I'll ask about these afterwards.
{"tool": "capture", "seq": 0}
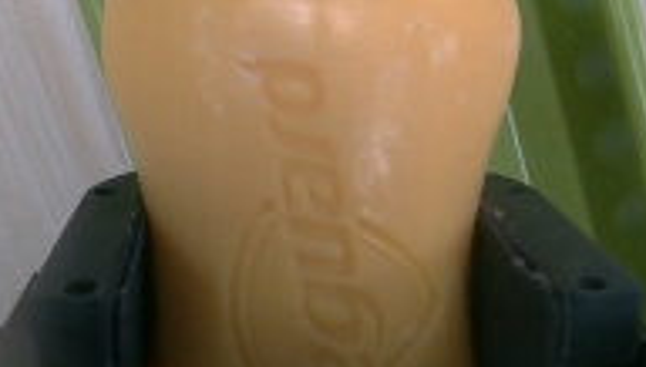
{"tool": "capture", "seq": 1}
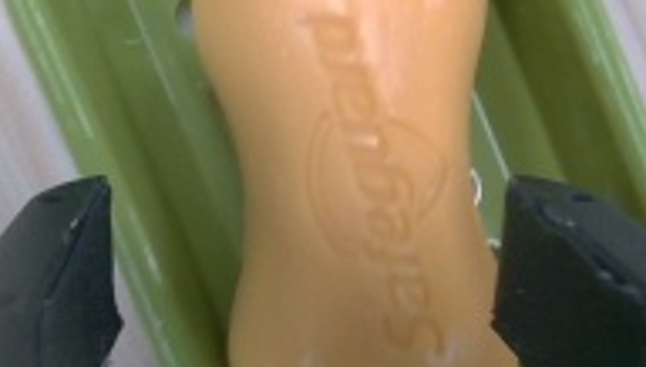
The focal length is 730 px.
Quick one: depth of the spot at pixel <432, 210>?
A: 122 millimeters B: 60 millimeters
A
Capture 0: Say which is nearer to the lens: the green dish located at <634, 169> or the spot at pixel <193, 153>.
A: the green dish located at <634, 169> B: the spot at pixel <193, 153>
B
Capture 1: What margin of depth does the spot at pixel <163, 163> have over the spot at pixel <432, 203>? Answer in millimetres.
23 millimeters.
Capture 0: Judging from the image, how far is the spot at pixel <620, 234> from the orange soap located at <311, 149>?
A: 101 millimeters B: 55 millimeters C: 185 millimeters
A
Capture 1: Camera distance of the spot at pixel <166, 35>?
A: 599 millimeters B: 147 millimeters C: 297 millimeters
B
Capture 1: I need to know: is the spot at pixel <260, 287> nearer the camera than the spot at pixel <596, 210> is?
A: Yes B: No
B
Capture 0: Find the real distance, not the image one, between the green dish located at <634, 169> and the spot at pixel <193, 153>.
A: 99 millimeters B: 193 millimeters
A
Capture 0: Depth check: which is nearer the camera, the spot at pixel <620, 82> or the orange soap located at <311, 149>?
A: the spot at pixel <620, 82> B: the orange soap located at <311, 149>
B
